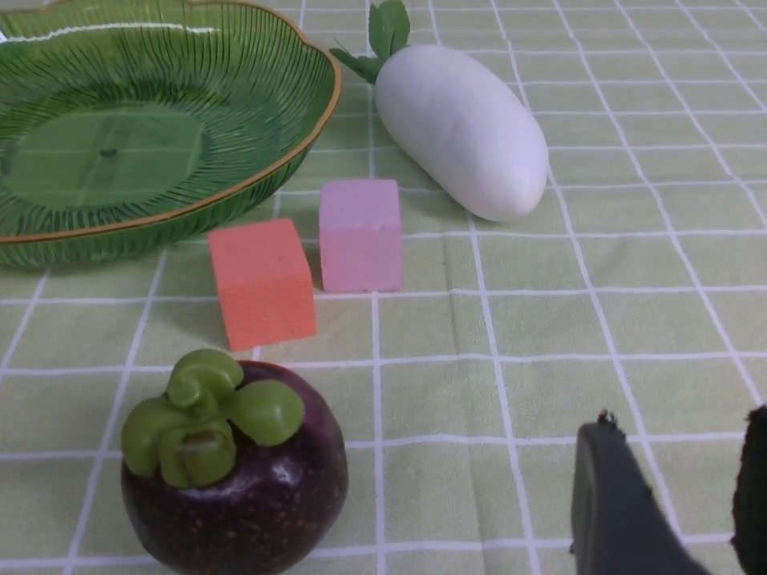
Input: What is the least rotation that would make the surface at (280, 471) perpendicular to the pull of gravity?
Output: about 45 degrees
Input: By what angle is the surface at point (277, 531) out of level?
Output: about 73 degrees
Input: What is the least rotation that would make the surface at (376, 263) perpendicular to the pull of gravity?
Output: about 89 degrees
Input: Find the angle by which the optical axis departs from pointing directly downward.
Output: about 47 degrees
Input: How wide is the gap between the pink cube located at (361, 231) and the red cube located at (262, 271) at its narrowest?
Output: about 10 mm
